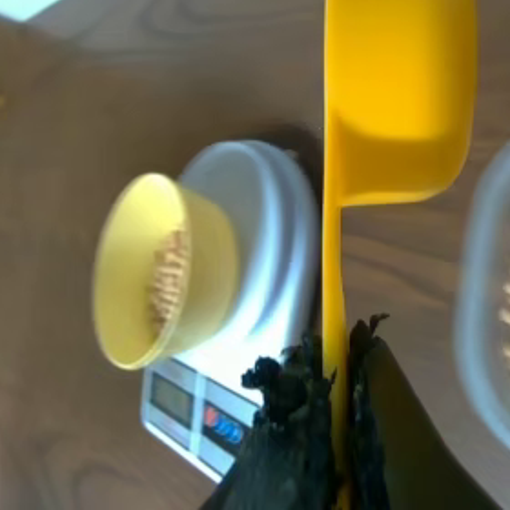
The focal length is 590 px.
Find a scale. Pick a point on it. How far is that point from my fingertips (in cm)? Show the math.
Where the fingertips would meet: at (321, 396), depth ≈ 9.5 cm
Scale: at (201, 408), depth ≈ 39.5 cm
Forward = object depth − fingertip depth = 39.5 − 9.5 = 30.0 cm
Right of the fingertips ≈ -8.1 cm
Down from the fingertips ≈ 11.9 cm
Total distance = √(forward² + right² + down²) = √(30.0² + (-8.1)² + 11.9²) = 33.3 cm
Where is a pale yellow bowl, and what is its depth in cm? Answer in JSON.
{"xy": [159, 208], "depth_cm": 40.4}
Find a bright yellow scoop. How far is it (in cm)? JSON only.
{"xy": [397, 15], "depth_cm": 11.5}
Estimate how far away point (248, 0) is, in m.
0.503
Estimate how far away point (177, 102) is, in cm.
55.4
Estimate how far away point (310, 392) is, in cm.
8.1
